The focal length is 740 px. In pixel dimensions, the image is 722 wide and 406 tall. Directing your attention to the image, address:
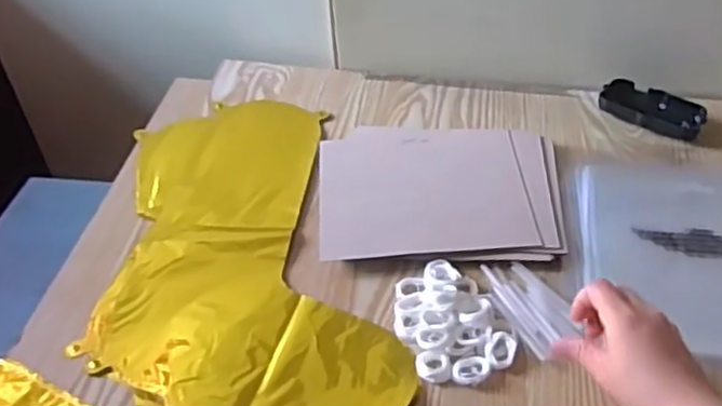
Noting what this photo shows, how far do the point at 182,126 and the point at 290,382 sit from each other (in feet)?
1.15

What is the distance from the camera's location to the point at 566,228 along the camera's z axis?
26.38 inches

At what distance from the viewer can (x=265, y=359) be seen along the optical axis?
1.929 feet

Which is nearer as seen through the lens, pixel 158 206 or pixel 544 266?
pixel 544 266

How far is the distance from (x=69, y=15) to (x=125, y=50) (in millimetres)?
78

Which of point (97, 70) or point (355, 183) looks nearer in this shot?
point (355, 183)

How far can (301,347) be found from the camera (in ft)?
1.95

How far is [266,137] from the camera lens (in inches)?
31.16

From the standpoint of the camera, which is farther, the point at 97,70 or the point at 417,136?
the point at 97,70

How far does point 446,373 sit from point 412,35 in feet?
1.38

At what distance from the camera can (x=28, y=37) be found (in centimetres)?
101.3

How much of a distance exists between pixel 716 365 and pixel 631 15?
1.246ft

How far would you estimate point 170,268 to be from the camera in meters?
0.66

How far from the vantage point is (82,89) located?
3.484 feet

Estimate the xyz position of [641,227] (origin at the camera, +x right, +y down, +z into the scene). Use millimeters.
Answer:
(258, 22, 663)

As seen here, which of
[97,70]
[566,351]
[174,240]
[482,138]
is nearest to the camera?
[566,351]

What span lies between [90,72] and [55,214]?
0.34 meters

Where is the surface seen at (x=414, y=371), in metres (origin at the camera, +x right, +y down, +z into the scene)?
(0.041, 0.129, 0.568)

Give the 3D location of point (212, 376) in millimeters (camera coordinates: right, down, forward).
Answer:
(-110, 130, 573)

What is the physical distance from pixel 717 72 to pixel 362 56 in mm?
402

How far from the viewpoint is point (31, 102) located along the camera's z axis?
3.557 feet

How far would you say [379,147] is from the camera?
0.75m

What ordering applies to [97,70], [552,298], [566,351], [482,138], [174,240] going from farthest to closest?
[97,70]
[482,138]
[174,240]
[552,298]
[566,351]
